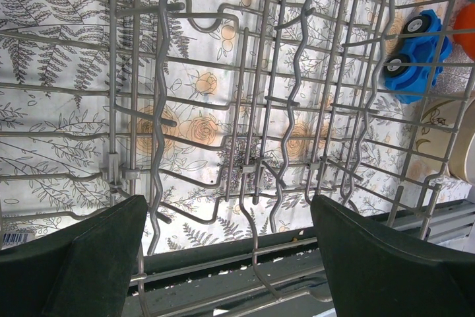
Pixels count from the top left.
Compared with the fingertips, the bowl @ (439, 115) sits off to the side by 25.8 cm right.
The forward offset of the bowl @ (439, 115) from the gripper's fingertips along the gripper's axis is 18.7 cm.
